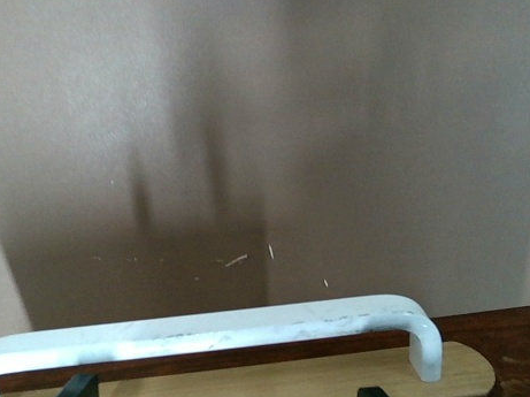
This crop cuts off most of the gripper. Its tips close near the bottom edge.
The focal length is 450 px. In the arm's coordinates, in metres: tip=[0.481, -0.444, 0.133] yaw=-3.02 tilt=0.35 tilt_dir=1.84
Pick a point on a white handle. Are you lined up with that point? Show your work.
White handle: pixel (382, 312)
Spot straight below the gripper: (230, 223)
Offset right in the picture ≈ 0.055 m
Offset up in the picture ≈ 0.025 m, ignoring height (the point only appears below the landing spot because of the viewpoint)
Picture right, in the arm's axes = (cos(yaw), sin(yaw)) = (cos(-3.02), sin(-3.02)) = (-0.993, -0.121)
Picture up, in the arm's axes = (-sin(yaw), cos(yaw)) = (0.121, -0.993)
Move = offset right × picture right + offset up × picture up = 0.055 × (-0.993, -0.121) + 0.025 × (0.121, -0.993) = (-0.052, -0.031) m
Target = tip + move = (0.481, -0.444) + (-0.052, -0.031) = (0.429, -0.475) m
Length of the move = √((-0.052)² + (-0.031)²) = 0.061 m
Lined up (within 0.02 m)? 0.061 ≥ 0.02, so no
